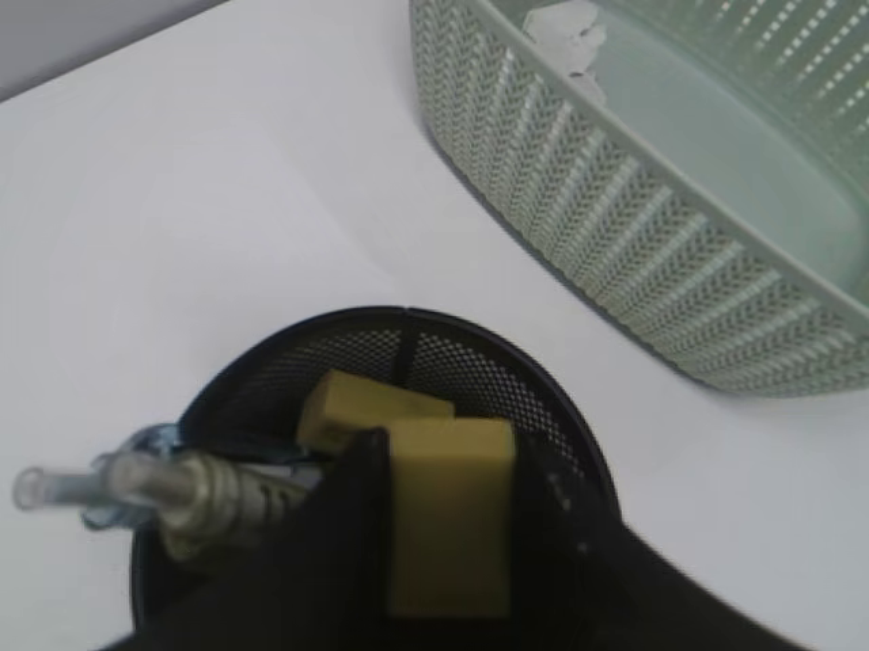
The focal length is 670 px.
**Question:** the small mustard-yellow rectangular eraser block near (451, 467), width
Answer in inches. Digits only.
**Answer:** 0.7

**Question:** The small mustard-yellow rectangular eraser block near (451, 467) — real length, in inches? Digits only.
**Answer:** 1.2

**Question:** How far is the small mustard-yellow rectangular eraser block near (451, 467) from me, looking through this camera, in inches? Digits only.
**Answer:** 4.1

